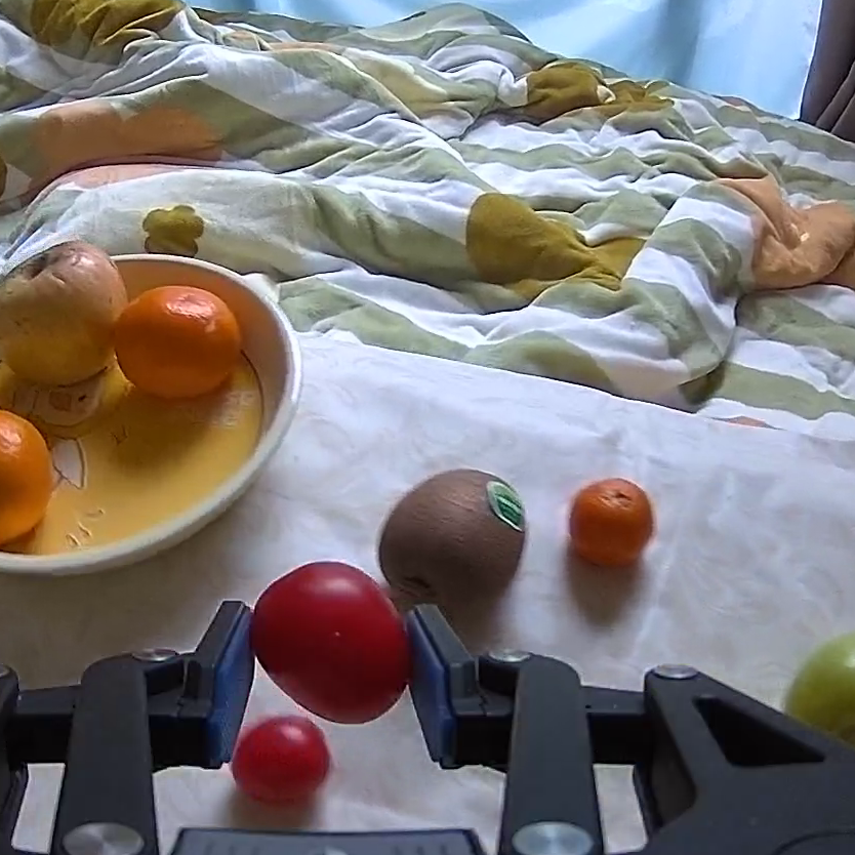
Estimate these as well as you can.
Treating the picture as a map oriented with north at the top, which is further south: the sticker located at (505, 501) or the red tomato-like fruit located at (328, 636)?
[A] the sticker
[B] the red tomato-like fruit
B
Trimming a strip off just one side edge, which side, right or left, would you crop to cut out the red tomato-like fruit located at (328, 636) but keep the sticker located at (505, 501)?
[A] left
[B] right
A
